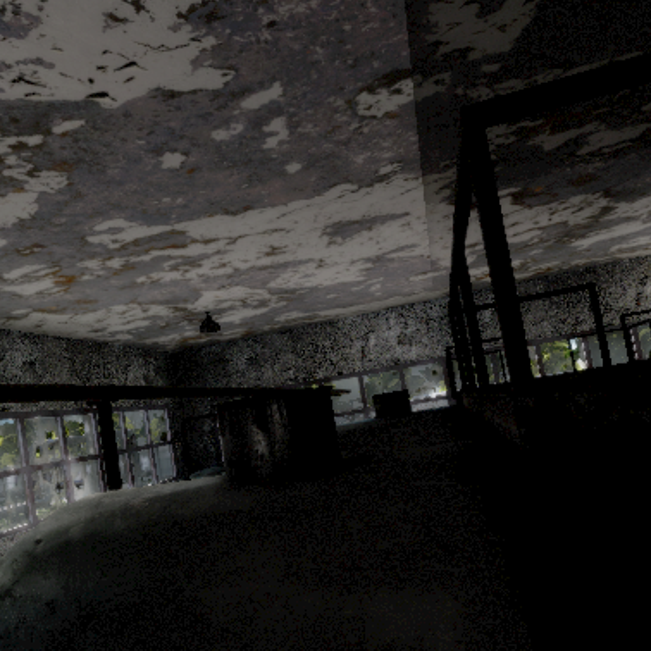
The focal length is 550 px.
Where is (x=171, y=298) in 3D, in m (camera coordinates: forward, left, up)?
(11.63, 3.29, 0.51)

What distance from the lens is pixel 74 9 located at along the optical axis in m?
3.77

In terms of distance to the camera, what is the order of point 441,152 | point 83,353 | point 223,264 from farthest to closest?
point 83,353, point 223,264, point 441,152

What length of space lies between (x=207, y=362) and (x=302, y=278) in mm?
8176

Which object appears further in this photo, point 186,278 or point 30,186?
point 186,278

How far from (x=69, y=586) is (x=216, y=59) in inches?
155

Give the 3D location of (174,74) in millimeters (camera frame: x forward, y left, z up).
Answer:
(4613, 1231, 1992)

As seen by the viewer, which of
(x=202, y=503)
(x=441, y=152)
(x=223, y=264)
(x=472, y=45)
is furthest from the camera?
(x=223, y=264)

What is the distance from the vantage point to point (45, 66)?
4.21m

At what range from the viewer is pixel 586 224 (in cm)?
1180

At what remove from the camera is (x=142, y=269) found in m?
9.34

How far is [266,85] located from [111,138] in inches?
62.0

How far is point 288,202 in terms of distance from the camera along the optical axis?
7.67 meters

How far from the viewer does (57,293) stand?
9801 mm

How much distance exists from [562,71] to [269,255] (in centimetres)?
544

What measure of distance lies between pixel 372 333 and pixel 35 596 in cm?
1572

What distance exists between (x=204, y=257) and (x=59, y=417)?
251 inches

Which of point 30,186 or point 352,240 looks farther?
point 352,240

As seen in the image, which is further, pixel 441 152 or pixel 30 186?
pixel 441 152

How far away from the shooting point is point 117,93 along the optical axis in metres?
4.70

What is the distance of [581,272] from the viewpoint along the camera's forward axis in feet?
55.1

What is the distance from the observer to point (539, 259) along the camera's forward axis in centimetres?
1438

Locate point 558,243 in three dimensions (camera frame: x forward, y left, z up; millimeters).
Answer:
(13055, -5253, 1772)
